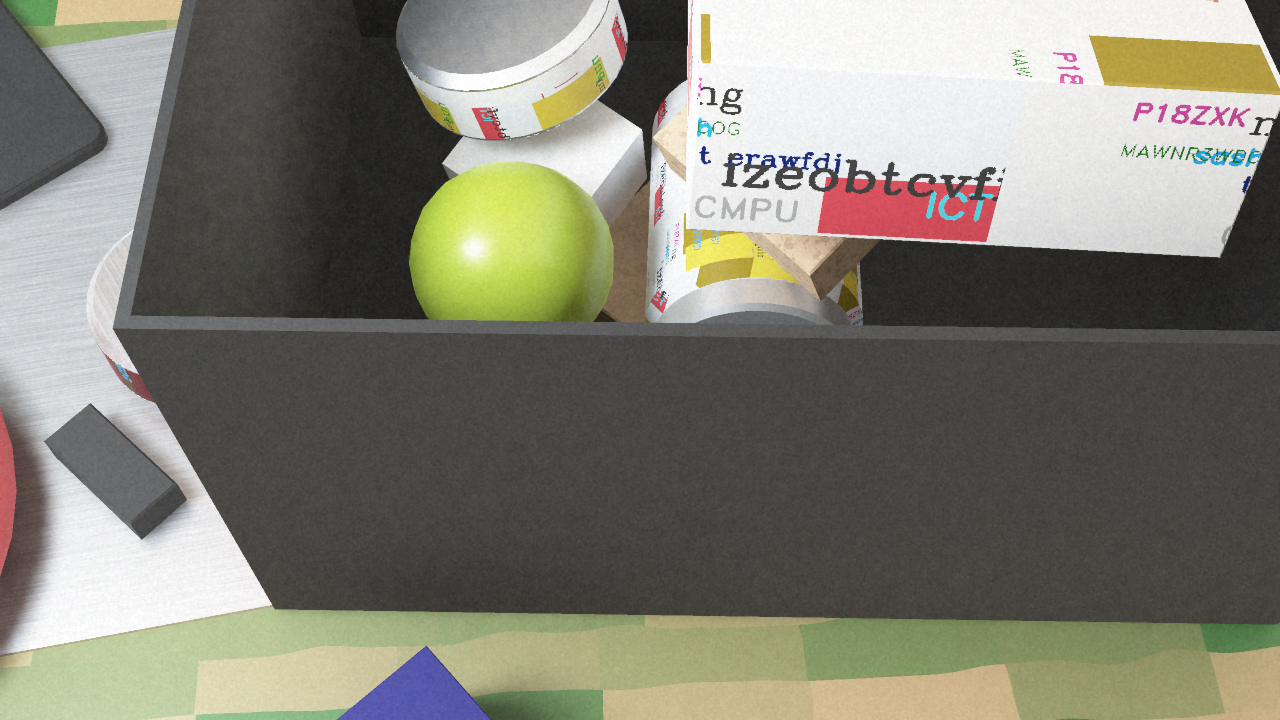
The depth at the surface at 291,159 is six hundred twenty-five millimetres.
Relative to the camera, the surface at 953,479 sits at a depth of five hundred nine millimetres.
The camera is separated from the surface at 981,309 by six hundred ninety millimetres.
In this image, the depth of the block at pixel 116,471 is roughly six hundred thirty-six millimetres.
In terms of distance to the camera, between the surface at 413,104 and the surface at 1238,529 the larger belongs to the surface at 413,104.
The surface at 882,420 has a depth from the camera of four hundred seventy-four millimetres.
